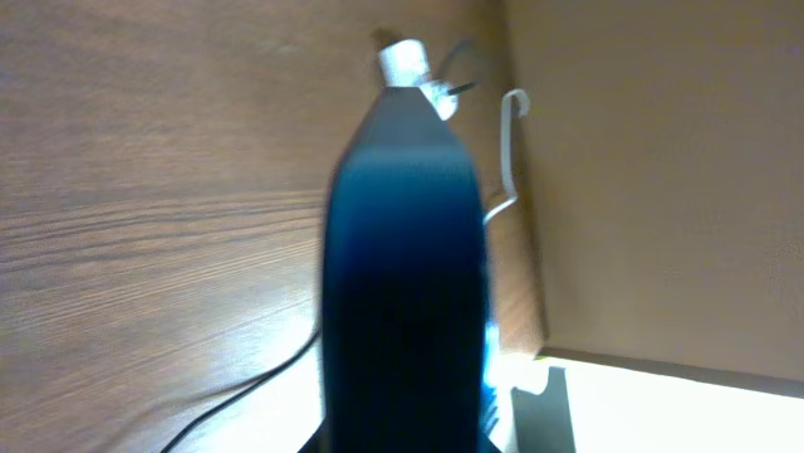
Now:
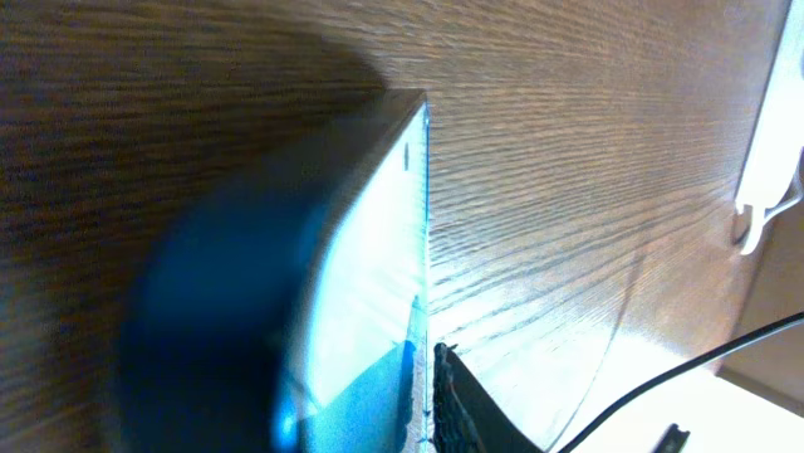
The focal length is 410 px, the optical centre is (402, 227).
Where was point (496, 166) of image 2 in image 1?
[128, 169]
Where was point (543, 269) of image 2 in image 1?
[190, 221]
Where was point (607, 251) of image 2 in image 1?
[256, 219]
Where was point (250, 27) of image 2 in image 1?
out of view
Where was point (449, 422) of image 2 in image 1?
on the gripper
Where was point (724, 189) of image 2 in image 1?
hidden
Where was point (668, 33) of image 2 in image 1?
[252, 113]
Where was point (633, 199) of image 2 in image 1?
[268, 192]
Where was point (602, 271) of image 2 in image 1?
[257, 230]
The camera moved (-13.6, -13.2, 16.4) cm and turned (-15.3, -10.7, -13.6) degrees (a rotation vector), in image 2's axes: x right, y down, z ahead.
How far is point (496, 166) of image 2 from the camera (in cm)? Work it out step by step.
In image 1: (128, 169)
Lens distortion: small
With the camera's turn undone = (128, 169) rotated by (15.3, 10.7, 13.6) degrees = (241, 7)
Disparity in x = 241 - 496 = -255 px
Pixels from centre = 241 - 402 = -161 px
Depth = (focal length * move right - pixels from centre * move ahead) / disparity = (410 * (-13.6) - (-161) * 16.4) / (-255) = (-5576 - (-2640.4)) / (-255) = -2935.6 / (-255) = 11.5 cm
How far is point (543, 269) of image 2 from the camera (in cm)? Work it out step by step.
In image 1: (190, 221)
Lens distortion: small
With the camera's turn undone = (190, 221) rotated by (15.3, 10.7, 13.6) degrees = (290, 73)
Disparity in x = 290 - 543 = -253 px
Pixels from centre = 290 - 402 = -112 px
Depth = (focal length * move right - pixels from centre * move ahead) / disparity = (410 * (-13.6) - (-112) * 16.4) / (-253) = (-5576 - (-1836.8)) / (-253) = -3739.2 / (-253) = 14.8 cm
